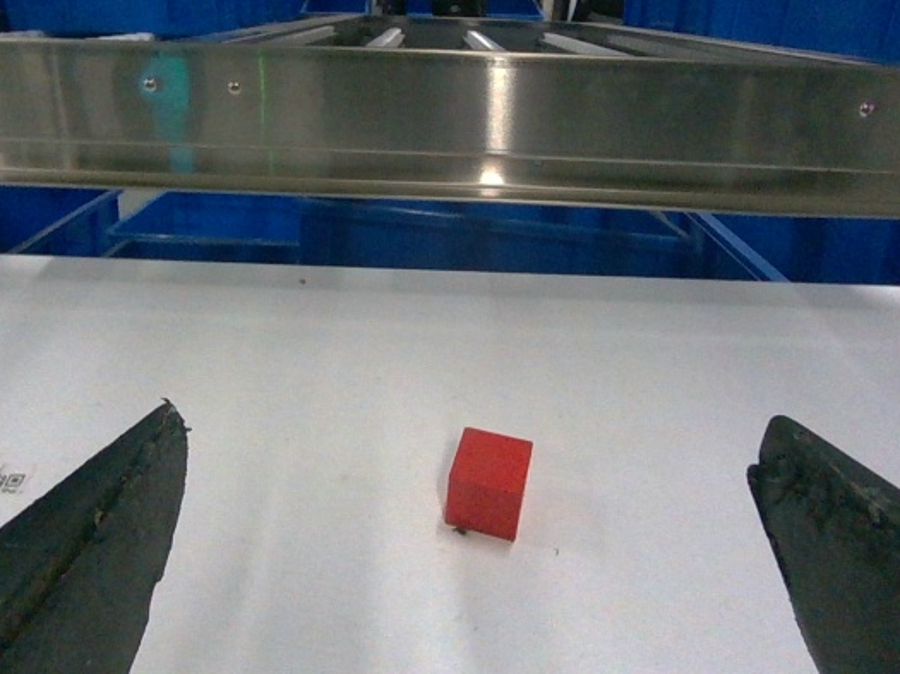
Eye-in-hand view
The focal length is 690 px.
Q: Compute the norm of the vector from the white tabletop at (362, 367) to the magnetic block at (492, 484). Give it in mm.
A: Approx. 149 millimeters.
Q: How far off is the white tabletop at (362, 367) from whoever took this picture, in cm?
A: Approx. 44.7 centimeters.
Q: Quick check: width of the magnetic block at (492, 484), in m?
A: Approx. 0.034 meters.
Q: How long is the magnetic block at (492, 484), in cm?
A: Approx. 4.8 centimeters.
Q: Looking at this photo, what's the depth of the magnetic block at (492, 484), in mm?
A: Approx. 321 millimeters.
